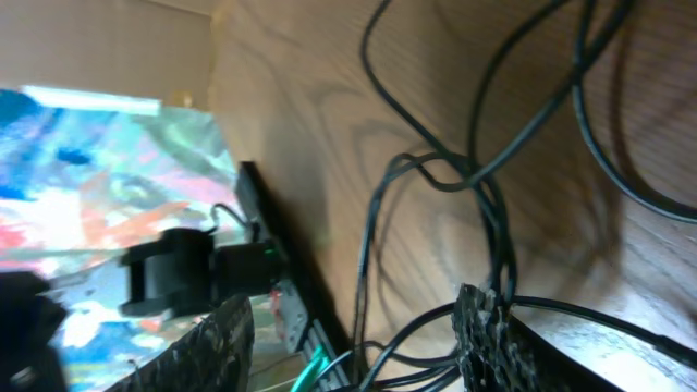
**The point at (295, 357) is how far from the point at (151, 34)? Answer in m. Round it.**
0.70 m

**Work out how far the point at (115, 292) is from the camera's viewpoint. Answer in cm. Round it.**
33 cm

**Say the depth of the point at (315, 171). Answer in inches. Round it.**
15 in

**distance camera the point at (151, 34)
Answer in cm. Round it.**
72 cm

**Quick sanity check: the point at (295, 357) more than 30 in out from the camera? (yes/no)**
No

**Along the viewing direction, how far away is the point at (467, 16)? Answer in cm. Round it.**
22 cm

